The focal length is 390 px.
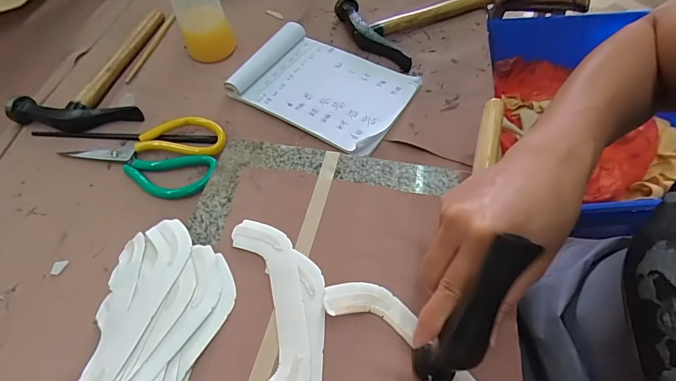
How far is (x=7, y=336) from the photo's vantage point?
1.139 ft

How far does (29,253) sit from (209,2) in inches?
13.72

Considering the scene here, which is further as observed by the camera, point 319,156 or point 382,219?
point 319,156

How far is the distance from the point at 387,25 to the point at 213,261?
387 mm

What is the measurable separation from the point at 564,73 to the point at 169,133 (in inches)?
36.10

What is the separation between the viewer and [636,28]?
322 millimetres

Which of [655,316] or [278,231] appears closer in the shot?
[655,316]

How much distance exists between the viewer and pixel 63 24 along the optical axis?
553 mm

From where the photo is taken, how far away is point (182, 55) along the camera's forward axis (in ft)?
1.822

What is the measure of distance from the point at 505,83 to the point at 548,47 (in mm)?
151

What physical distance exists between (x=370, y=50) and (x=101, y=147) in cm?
35.6

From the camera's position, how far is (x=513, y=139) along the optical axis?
2.576 ft

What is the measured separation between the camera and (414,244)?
346 millimetres

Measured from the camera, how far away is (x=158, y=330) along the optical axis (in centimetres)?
29.6

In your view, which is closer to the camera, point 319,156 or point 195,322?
point 195,322

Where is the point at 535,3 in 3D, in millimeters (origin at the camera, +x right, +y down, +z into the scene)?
(517, -490, 1030)

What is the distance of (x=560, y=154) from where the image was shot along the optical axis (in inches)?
9.72

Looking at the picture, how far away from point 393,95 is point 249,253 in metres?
0.261

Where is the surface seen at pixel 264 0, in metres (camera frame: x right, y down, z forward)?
(-0.114, -0.295, 0.611)

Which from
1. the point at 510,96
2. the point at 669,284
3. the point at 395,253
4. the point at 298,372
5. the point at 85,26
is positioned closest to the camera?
the point at 669,284

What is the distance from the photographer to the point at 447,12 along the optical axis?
56.2 centimetres

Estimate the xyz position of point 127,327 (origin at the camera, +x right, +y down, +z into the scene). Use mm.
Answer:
(-160, 104, 299)

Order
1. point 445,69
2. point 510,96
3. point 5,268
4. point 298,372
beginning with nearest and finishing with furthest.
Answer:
point 298,372
point 5,268
point 445,69
point 510,96
